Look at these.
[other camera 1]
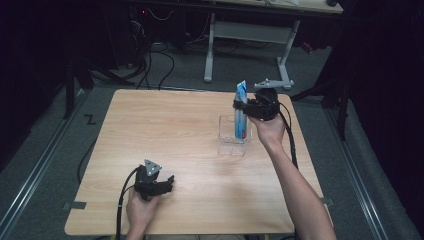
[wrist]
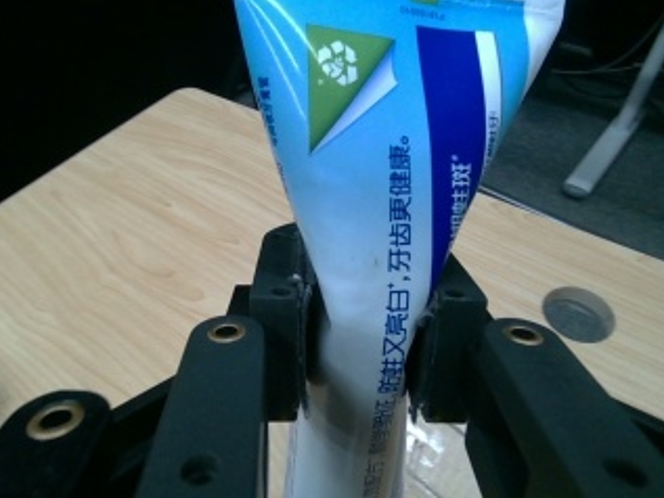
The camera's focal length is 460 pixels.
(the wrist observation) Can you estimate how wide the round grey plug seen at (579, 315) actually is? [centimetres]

About 4.9 cm

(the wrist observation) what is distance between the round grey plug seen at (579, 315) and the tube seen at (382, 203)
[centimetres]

About 33.7 cm

